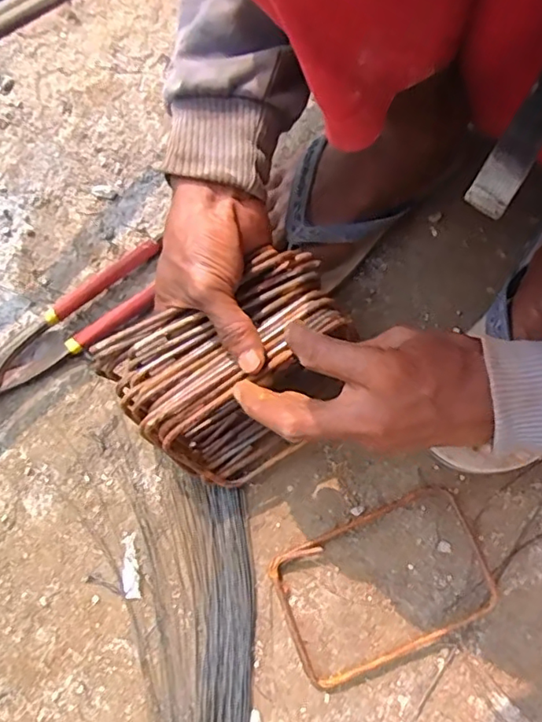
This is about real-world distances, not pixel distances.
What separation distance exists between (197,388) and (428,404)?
148mm

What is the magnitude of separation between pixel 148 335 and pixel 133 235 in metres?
0.177

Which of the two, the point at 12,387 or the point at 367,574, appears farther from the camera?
the point at 12,387

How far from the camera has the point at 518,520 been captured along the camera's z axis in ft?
1.394

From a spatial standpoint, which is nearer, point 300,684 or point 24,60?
point 300,684

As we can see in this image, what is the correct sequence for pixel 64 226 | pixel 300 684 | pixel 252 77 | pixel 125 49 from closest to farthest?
pixel 252 77, pixel 300 684, pixel 64 226, pixel 125 49

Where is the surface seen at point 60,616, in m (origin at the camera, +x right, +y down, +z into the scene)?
(-0.156, 0.190, 0.419)

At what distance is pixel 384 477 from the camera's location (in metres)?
0.440

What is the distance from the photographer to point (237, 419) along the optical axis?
17.57 inches

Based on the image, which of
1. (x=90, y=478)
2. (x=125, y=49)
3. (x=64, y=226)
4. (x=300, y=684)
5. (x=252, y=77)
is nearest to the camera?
(x=252, y=77)

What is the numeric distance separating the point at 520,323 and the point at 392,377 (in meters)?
0.171

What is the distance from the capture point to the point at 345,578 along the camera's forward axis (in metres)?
0.416

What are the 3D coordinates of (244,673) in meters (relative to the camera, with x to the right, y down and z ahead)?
(-0.018, 0.217, 0.388)

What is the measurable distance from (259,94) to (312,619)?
0.358m

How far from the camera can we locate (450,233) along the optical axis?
1.650 ft

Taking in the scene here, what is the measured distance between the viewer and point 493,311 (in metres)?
0.427

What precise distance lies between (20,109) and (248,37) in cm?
30.7

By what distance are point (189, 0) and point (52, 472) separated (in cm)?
34.8

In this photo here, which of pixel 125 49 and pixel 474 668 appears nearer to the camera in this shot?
pixel 474 668

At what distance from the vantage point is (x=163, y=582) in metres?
0.422

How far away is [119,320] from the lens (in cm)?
48.1

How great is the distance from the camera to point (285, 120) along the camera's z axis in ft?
1.246

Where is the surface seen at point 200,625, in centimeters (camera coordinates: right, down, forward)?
(-5.1, 19.2, 40.8)
